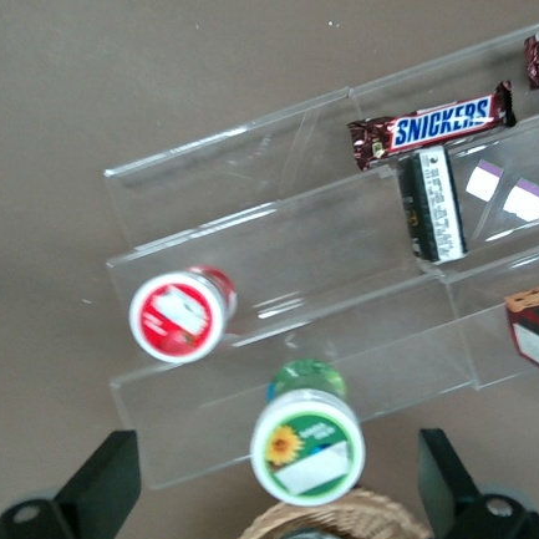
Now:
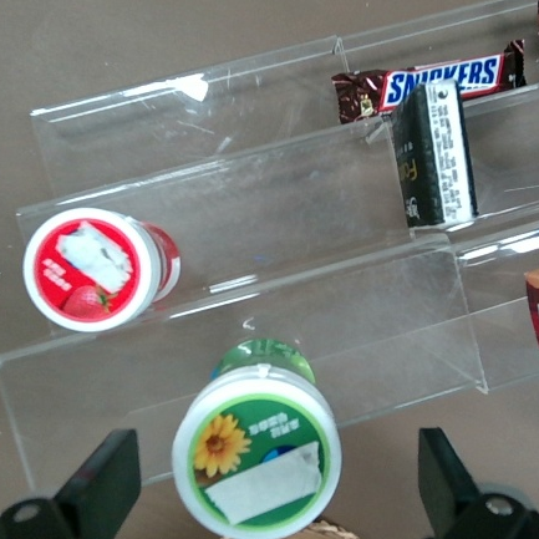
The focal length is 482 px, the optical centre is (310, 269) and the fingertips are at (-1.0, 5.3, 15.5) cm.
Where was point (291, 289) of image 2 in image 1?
[323, 320]
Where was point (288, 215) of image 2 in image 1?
[317, 252]
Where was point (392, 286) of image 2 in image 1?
[400, 313]
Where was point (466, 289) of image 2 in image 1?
[461, 310]
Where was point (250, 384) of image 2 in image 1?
[300, 405]
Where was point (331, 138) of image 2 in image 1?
[350, 186]
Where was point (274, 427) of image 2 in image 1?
[317, 432]
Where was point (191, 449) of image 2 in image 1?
[263, 448]
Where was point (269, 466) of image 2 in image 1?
[315, 457]
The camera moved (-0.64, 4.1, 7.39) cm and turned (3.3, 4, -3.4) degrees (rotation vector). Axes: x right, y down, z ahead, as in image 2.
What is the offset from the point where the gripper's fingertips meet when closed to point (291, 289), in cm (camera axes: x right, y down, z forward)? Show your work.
In image 1: (323, 320)
Lens distortion: small
With the camera's turn undone = (323, 320) rotated by (-3.3, -4, 3.4) degrees = (285, 348)
Disparity in y = 348 - 289 = 59 px
Pixels from centre = 348 - 269 = 79 px
Depth = (focal length * move down - pixels from centre * move ahead) / disparity = (482 * 4.1 - 79 * 7.39) / 59 = (1976.2 - 583.81) / 59 = 1392.39 / 59 = 23.6 cm
Right of the camera = (x - centre x) * depth / focal length = (291 - 310) * 23.6 / 482 = -0.9 cm
Down from the camera = (y - centre y) * depth / focal length = (289 - 269) * 23.6 / 482 = 1.0 cm
From the fingertips = (right, down, depth) - fingertips = (-0.9, 1.0, 23.6) - (-1.0, 5.3, 15.5) = (0.1, -4.3, 8.1) cm
If I closed now, would that point be between the fingertips? no
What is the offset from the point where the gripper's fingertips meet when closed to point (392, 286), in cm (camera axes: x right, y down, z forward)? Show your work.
In image 1: (400, 313)
Lens distortion: small
With the camera's turn undone = (400, 313) rotated by (-3.3, -4, 3.4) degrees = (363, 345)
Disparity in y = 345 - 286 = 59 px
Pixels from centre = 345 - 269 = 76 px
Depth = (focal length * move down - pixels from centre * move ahead) / disparity = (482 * 4.1 - 76 * 7.39) / 59 = (1976.2 - 561.64) / 59 = 1414.56 / 59 = 24.0 cm
Right of the camera = (x - centre x) * depth / focal length = (392 - 310) * 24.0 / 482 = 4.1 cm
Down from the camera = (y - centre y) * depth / focal length = (286 - 269) * 24.0 / 482 = 0.8 cm
From the fingertips = (right, down, depth) - fingertips = (4.1, 0.8, 24.0) - (-1.0, 5.3, 15.5) = (5.1, -4.5, 8.5) cm
If I closed now, would that point be between the fingertips? no
